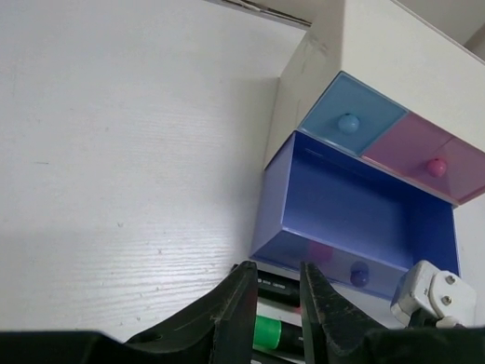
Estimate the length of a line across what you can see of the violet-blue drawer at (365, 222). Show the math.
Actual size ≈ 23.5 cm
Endpoints: (262, 191), (455, 249)
Apparent size = sqrt((455 - 262)^2 + (249 - 191)^2) = 202 px
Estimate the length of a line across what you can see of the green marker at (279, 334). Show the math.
Actual size ≈ 2.5 cm
Endpoints: (277, 349), (282, 321)
Apparent size = sqrt((282 - 277)^2 + (349 - 321)^2) = 28 px
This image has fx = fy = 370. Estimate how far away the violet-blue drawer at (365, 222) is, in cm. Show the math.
Distance from the camera = focal length * actual size / apparent size = 370 * 23.5 / 202 = 43.0 cm
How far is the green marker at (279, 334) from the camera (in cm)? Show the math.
Distance from the camera = focal length * actual size / apparent size = 370 * 2.5 / 28 = 33.0 cm
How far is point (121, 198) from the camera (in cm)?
33.1
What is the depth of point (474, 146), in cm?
35.4
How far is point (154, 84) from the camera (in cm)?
40.1
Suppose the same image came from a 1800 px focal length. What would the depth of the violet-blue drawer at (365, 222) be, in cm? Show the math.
Distance from the camera = focal length * actual size / apparent size = 1800 * 23.5 / 202 = 209.4 cm
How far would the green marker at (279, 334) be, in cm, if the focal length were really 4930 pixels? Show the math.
Distance from the camera = focal length * actual size / apparent size = 4930 * 2.5 / 28 = 440.2 cm
